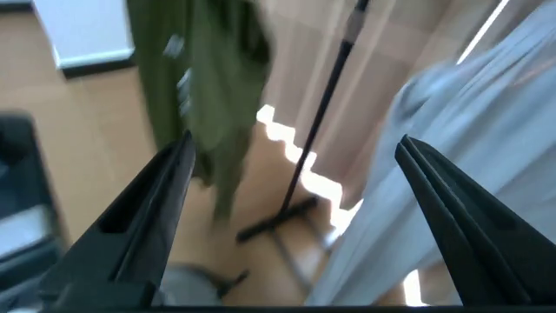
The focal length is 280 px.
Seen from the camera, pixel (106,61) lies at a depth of 152.2 centimetres.
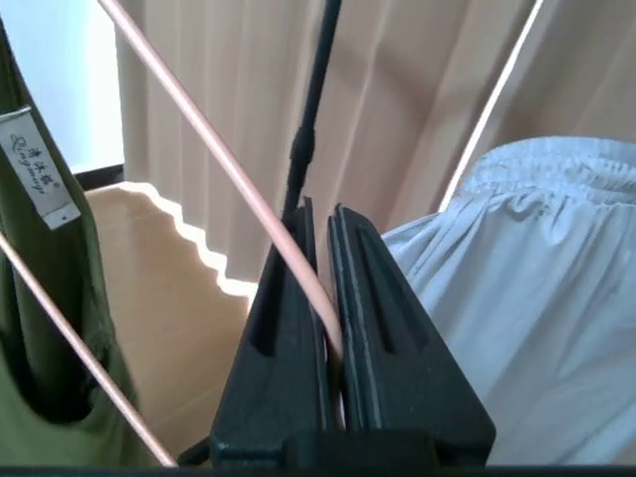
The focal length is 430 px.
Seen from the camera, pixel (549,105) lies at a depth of 60.1 centimetres.
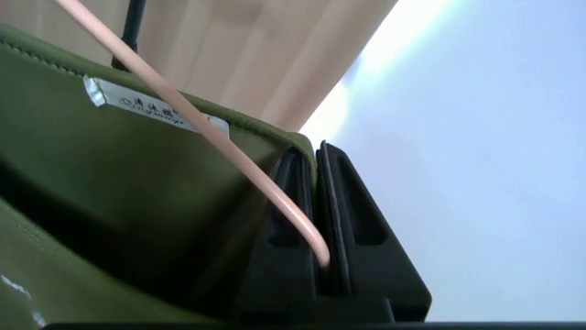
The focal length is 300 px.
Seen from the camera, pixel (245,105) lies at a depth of 109.0 centimetres.
